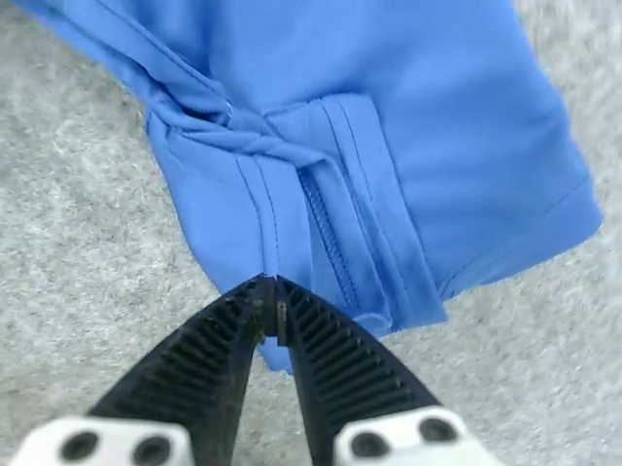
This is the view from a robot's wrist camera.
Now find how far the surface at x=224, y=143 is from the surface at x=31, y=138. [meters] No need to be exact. approx. 0.07 m
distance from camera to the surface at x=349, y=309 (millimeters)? approx. 179 mm
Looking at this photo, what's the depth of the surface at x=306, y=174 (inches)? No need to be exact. approx. 6 in
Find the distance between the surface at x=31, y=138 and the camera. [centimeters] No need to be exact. approx. 16 cm
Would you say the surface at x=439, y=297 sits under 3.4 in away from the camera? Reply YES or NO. NO
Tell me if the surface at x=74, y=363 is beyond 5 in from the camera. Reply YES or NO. YES
